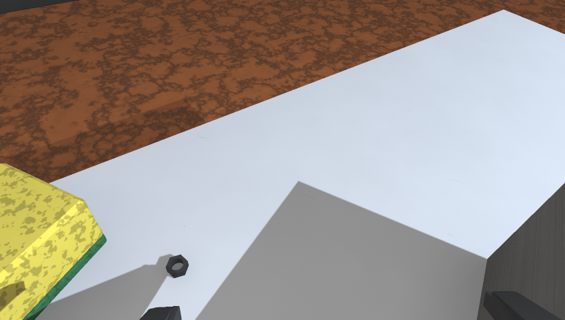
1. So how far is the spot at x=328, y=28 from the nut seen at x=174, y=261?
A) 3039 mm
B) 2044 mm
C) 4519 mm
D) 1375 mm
B
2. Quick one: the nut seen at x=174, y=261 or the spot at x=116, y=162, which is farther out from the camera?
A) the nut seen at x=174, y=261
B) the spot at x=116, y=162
B
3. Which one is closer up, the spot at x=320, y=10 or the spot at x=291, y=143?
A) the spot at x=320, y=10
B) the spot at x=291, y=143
B
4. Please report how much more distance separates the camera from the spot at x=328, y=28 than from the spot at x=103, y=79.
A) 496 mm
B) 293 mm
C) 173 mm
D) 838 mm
A
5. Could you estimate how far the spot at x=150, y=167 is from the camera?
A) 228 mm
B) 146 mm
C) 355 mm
A
